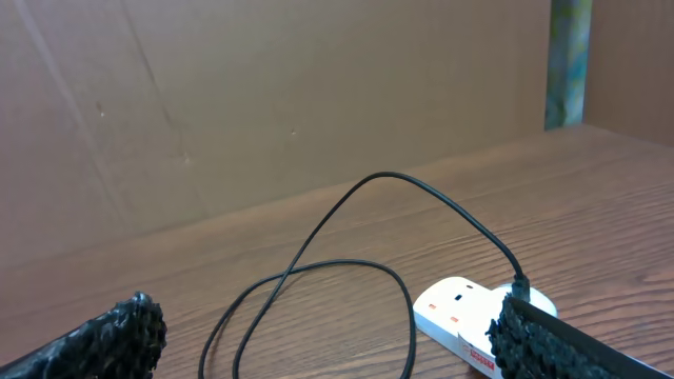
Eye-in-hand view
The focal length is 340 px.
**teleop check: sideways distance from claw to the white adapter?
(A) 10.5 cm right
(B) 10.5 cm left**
A

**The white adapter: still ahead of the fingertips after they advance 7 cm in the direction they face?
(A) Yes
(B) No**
A

